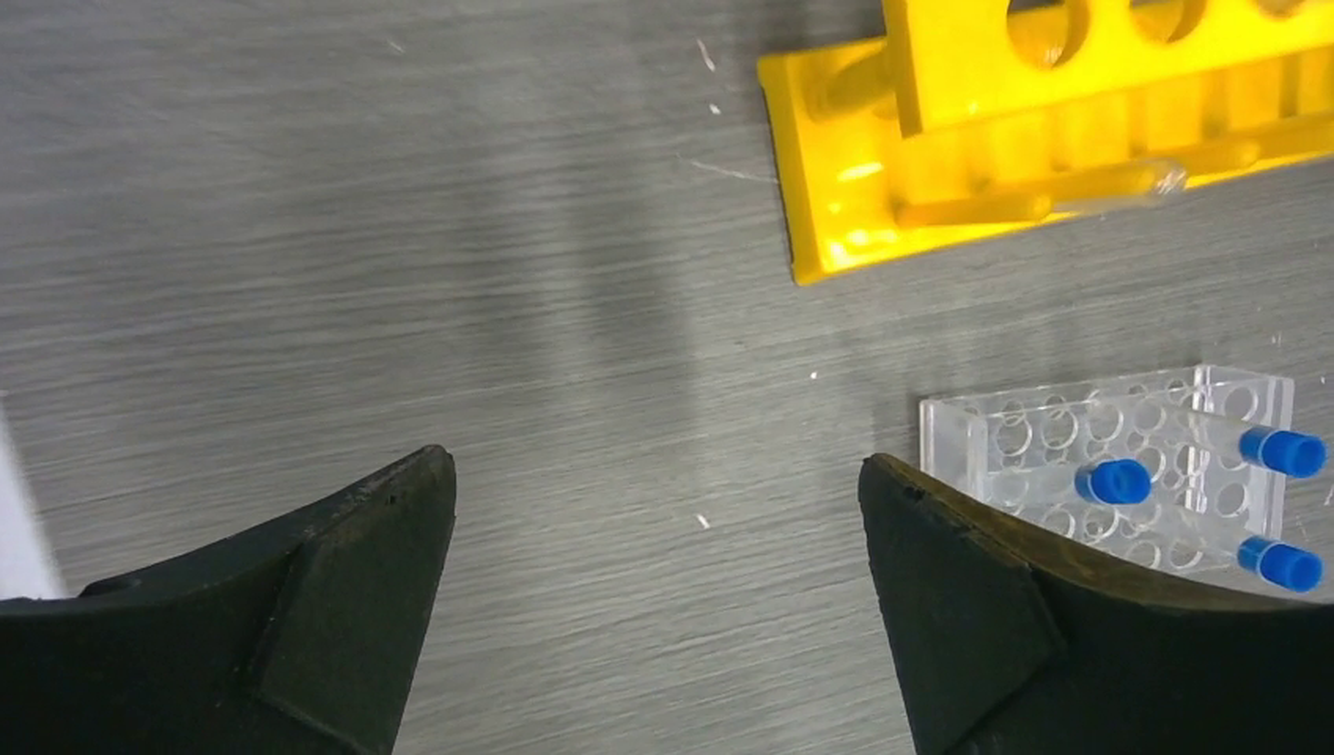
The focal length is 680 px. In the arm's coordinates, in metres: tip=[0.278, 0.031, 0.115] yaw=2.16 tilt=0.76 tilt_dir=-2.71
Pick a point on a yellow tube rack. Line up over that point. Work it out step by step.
Yellow tube rack: pixel (1119, 74)
Where the gripper would land: (619, 396)
Error right in the picture ≈ 0.112 m
Error up in the picture ≈ 0.089 m
Picture right, in the arm's axes = (cos(yaw), sin(yaw)) = (cos(2.16), sin(2.16)) = (-0.556, 0.831)
Picture up, in the arm's axes = (-sin(yaw), cos(yaw)) = (-0.831, -0.556)
Move = error right × picture right + error up × picture up = 0.112 × (-0.556, 0.831) + 0.089 × (-0.831, -0.556) = (-0.136, 0.044) m
Target = tip + move = (0.278, 0.031) + (-0.136, 0.044) = (0.142, 0.075) m
Distance to move = √((-0.136)² + 0.044²) = 0.143 m
Lined up already (within 0.02 m)? 0.143 ≥ 0.02, so no
